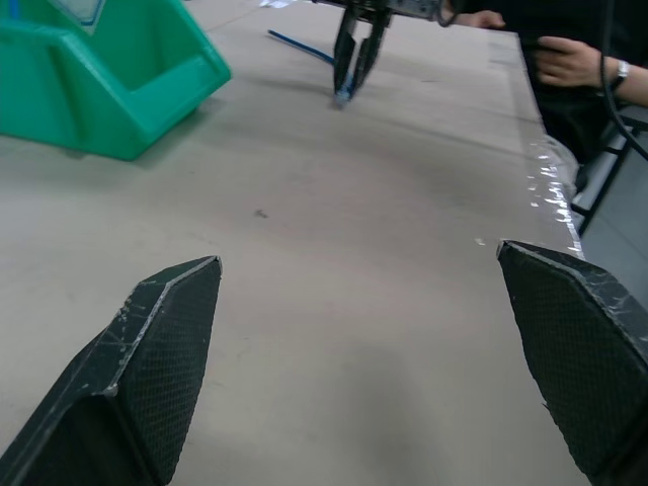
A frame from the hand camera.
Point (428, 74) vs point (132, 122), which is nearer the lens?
Point (132, 122) is in front.
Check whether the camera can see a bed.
Nope.
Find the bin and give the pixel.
(112, 91)
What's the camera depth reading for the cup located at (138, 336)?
I don't see any cup in this image.
